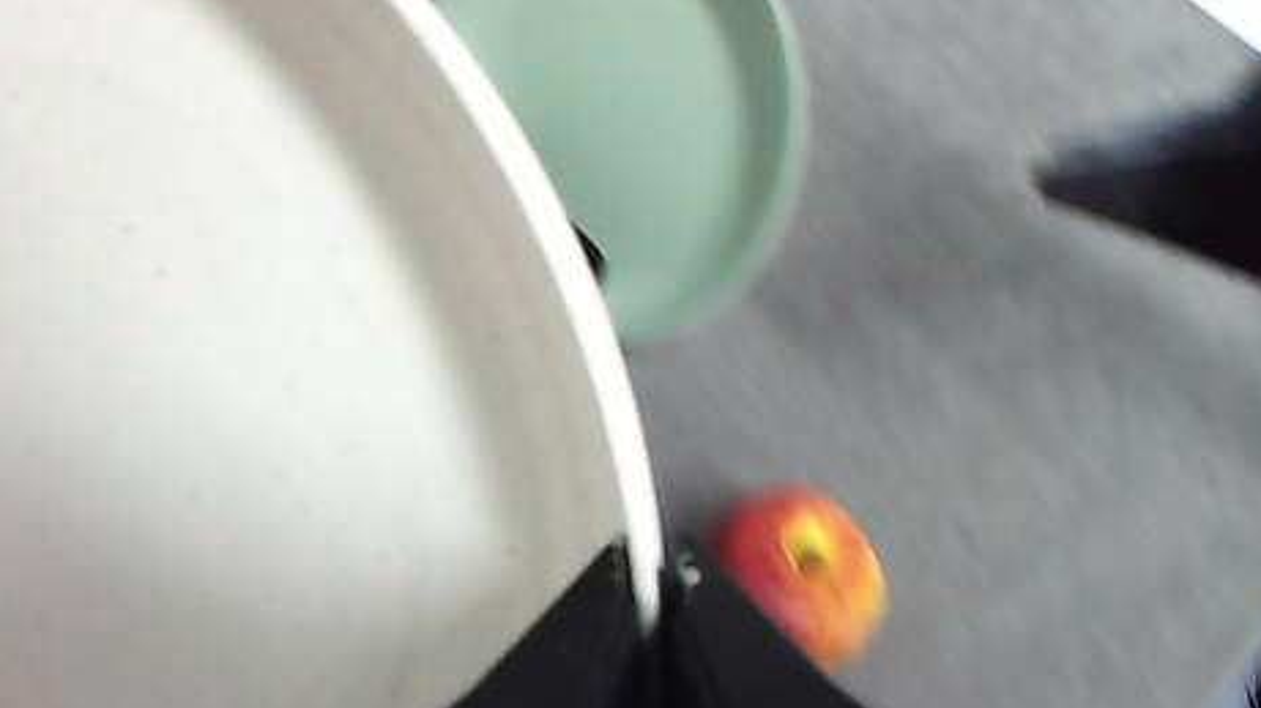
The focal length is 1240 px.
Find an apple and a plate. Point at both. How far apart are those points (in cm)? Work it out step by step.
Apple: pixel (791, 545), depth ≈ 47.1 cm
Plate: pixel (622, 17), depth ≈ 53.6 cm
Offset across the image ≈ 22.6 cm
Depth offset = 53.6 − 47.1 = 6.5 cm
Straight-line distance = √(offset across the image² + depth offset²) = √(22.6² + 6.5²) = 23.5 cm
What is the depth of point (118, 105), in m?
0.149
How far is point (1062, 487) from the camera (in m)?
0.604
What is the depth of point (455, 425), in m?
0.146
